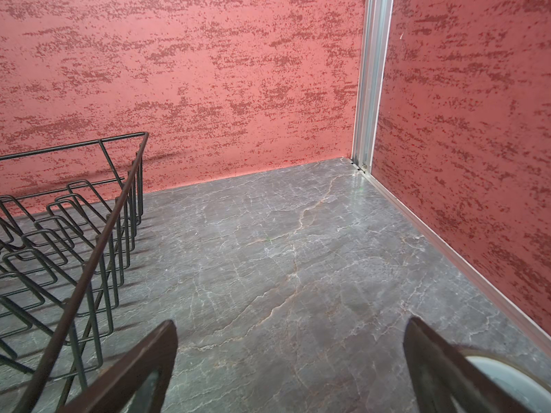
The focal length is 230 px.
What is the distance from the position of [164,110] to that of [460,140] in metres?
0.45

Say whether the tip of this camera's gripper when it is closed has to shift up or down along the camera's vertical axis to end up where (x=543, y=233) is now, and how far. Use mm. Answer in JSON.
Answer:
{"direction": "up", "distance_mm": 23}

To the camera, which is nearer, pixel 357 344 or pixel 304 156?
pixel 357 344

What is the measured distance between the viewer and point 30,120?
0.38 m

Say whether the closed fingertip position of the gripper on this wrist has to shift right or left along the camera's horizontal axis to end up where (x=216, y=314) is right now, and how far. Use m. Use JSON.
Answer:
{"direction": "left", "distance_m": 0.062}

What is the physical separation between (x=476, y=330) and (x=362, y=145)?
359mm

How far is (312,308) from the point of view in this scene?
0.753 ft

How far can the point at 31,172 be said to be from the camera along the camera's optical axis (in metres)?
0.42

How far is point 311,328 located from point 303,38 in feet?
1.33

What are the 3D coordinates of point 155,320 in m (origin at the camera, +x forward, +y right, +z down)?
(0.239, -0.118, 0.106)

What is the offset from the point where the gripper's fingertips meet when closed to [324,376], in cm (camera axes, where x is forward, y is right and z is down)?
(8.9, 3.6, 7.8)

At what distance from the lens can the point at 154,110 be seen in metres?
0.40

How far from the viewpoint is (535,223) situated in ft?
0.73

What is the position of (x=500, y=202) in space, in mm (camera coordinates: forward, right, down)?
(250, 256, -4)

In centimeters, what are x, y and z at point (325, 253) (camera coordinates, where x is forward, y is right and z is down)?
(28.2, 6.1, 5.3)

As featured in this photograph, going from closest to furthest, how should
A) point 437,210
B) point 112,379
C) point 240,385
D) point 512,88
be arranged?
1. point 112,379
2. point 240,385
3. point 512,88
4. point 437,210

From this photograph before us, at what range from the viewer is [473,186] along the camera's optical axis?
10.95 inches

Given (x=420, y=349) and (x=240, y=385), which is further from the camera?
(x=240, y=385)

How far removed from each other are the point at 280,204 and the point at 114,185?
12.80 inches

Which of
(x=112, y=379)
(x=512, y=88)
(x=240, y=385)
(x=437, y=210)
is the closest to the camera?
(x=112, y=379)

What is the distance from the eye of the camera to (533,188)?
0.22m

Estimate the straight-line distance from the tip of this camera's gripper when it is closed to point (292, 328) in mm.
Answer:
135

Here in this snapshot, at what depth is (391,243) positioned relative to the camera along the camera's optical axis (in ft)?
0.93

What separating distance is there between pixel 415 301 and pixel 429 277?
35 mm

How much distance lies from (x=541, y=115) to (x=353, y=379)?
27.8cm

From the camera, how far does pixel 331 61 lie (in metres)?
0.41

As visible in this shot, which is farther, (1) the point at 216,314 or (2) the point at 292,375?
(1) the point at 216,314
